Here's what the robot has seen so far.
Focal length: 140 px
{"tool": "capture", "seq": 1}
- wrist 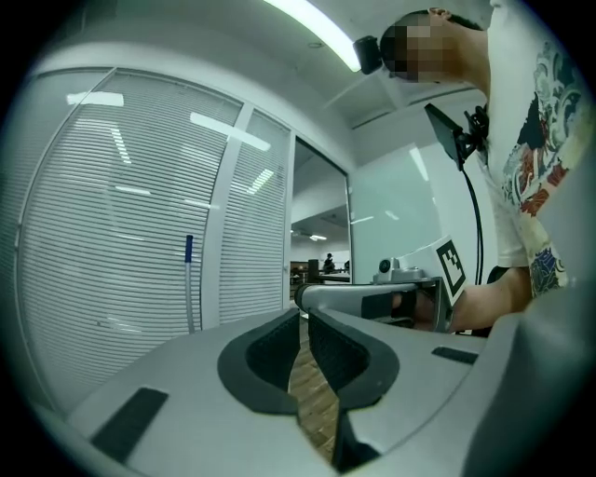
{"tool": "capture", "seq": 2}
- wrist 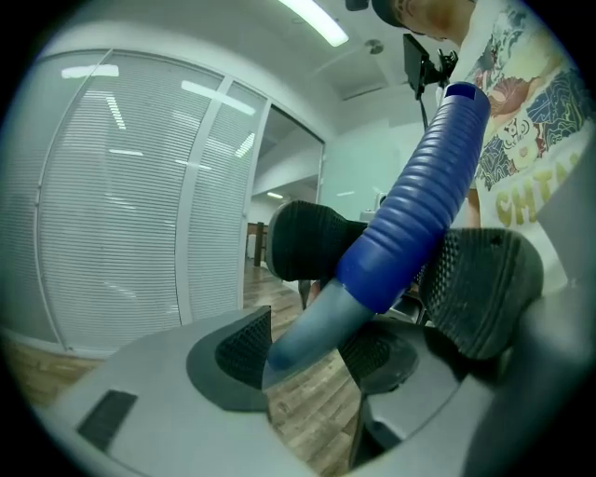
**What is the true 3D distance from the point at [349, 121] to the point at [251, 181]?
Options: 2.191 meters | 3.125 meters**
2.191 meters

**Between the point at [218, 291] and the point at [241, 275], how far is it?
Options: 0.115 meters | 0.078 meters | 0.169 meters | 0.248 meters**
0.248 meters

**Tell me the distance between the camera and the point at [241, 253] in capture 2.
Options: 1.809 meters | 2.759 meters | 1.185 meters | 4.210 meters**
1.185 meters

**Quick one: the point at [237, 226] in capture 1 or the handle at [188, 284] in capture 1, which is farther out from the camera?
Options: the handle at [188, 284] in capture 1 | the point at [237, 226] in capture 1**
the point at [237, 226] in capture 1

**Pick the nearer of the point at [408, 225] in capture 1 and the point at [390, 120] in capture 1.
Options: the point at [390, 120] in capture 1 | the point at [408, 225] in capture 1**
the point at [408, 225] in capture 1

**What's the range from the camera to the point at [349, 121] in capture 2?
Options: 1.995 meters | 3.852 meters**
1.995 meters

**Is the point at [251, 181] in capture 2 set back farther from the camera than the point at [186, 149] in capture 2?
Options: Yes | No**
Yes

